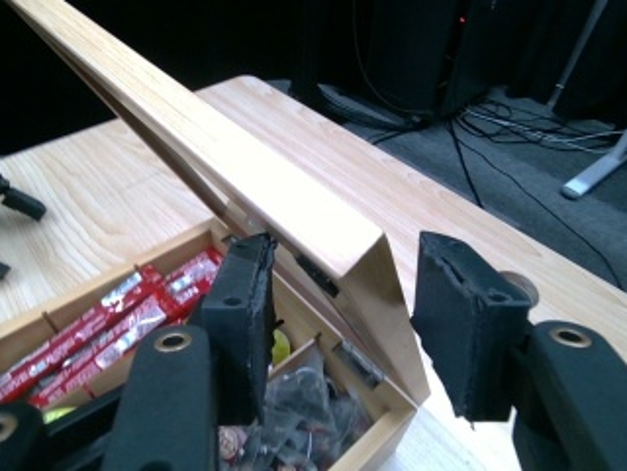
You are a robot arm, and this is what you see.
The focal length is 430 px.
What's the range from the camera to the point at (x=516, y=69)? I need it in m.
Close to 1.983 meters.

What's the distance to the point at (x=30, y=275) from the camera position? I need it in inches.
Around 16.2 inches.

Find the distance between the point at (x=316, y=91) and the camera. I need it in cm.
I'd estimate 175.6 centimeters.

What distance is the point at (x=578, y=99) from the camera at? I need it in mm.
1847 millimeters, roughly.

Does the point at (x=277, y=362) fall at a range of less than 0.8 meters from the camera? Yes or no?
yes

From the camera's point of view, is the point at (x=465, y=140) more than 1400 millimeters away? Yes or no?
yes

